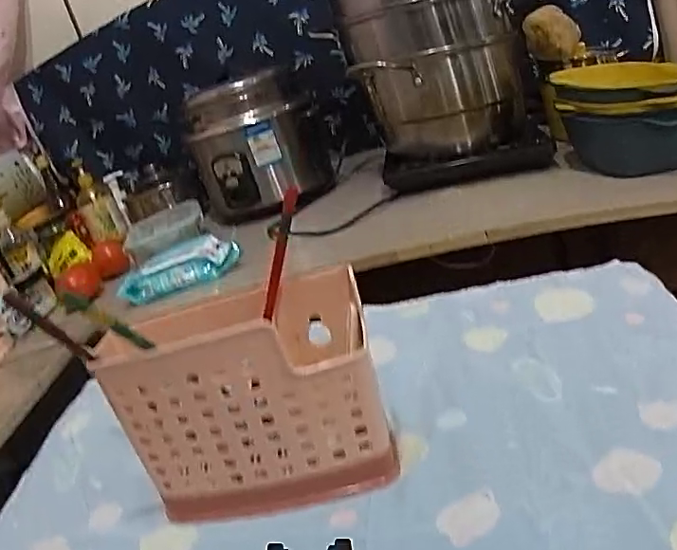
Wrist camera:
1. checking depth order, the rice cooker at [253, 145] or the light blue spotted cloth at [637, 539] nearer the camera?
the light blue spotted cloth
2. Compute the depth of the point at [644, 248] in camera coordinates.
80.8cm
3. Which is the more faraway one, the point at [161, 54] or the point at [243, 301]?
the point at [161, 54]
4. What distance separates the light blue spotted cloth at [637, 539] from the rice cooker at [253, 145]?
88.5cm
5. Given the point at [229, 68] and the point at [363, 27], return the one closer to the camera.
the point at [363, 27]
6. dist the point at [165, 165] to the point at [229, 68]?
30.3cm
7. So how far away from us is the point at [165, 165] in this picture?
139.9cm
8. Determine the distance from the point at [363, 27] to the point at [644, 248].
54.1cm
